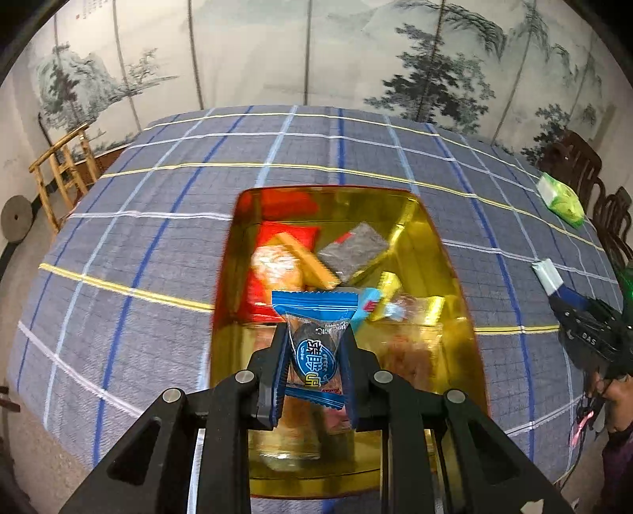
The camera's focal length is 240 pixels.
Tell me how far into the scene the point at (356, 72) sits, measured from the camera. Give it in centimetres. Somewhere near 73.8 centimetres.
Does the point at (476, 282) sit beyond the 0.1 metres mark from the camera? Yes.
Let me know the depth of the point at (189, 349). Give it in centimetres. I'd say 17.4 centimetres.
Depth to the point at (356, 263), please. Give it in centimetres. Roughly 19.6 centimetres.
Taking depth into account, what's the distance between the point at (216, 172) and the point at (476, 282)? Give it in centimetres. About 36.1 centimetres.
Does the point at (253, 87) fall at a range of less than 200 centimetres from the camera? Yes.
